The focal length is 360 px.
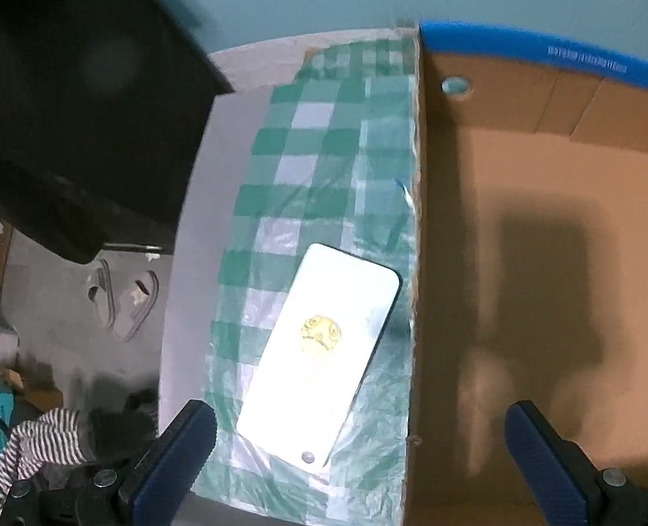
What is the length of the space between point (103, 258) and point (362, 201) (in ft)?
4.710

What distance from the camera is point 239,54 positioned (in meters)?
0.805

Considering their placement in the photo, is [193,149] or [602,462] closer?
[602,462]

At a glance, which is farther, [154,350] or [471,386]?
[154,350]

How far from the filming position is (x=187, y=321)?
0.949ft

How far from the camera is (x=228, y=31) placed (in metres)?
0.717

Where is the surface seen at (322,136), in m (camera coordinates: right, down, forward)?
(-0.003, -0.110, 0.296)

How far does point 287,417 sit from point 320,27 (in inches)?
31.70

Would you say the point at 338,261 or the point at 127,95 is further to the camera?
the point at 127,95

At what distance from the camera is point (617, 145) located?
0.718 feet

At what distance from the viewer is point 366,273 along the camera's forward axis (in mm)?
253

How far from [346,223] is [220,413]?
0.183 metres

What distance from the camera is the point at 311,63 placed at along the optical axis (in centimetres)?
73.8

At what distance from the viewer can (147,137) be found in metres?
0.670

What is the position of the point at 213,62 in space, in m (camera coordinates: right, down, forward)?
(-0.312, -0.556, 0.831)

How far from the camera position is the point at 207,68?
0.815m

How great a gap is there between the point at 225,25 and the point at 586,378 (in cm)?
93.7

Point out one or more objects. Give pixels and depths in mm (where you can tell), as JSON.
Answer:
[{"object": "black bag", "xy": [33, 85]}, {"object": "white phone", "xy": [321, 362], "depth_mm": 247}]
